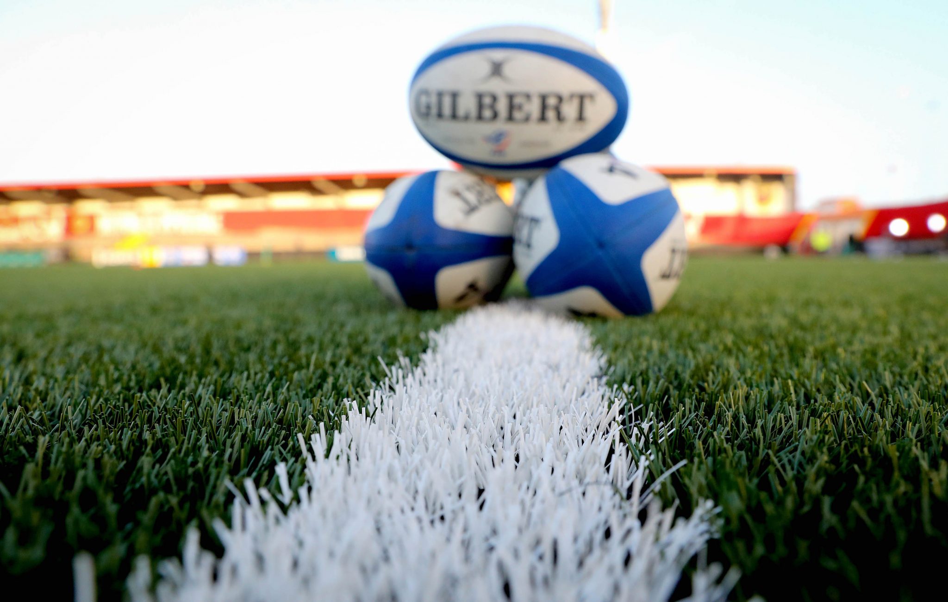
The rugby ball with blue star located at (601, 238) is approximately 18.8 cm in width.
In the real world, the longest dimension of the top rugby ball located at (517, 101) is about 29.1 cm.
